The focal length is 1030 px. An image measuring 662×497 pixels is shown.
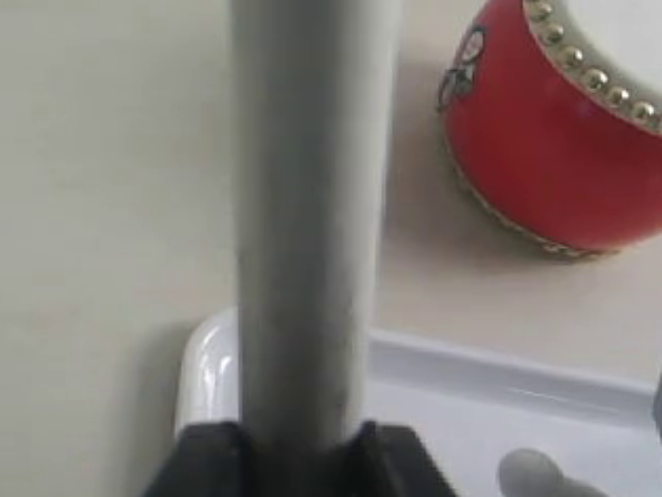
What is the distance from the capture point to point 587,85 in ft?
1.45

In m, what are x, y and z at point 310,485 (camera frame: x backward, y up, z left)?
(-0.110, -0.025, 0.002)

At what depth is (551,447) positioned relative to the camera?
0.44 meters

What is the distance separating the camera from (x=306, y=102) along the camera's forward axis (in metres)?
0.08

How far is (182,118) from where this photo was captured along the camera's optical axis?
1.594ft

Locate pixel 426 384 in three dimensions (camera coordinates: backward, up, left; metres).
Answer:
(-0.437, -0.057, -0.040)

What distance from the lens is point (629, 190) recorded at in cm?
46.4

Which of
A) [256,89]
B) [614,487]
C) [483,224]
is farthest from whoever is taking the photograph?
[483,224]

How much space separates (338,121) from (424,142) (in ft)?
1.48

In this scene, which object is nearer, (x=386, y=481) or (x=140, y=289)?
(x=386, y=481)

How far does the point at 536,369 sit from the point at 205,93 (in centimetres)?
20.2

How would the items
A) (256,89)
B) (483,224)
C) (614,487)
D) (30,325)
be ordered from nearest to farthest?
(256,89) → (30,325) → (614,487) → (483,224)

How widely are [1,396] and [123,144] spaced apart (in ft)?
0.45

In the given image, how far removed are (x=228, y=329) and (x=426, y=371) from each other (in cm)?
8.7

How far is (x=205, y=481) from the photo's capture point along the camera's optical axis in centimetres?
9.9

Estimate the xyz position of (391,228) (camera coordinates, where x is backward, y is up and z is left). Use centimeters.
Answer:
(-48.7, 0.9, -2.8)

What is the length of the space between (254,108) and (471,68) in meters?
0.42

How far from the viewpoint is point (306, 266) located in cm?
9.3

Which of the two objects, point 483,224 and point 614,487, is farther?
point 483,224

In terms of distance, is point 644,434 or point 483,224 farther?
point 483,224

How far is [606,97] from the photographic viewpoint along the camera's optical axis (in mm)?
440

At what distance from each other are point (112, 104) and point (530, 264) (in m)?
0.21

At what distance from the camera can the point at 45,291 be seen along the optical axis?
407 mm
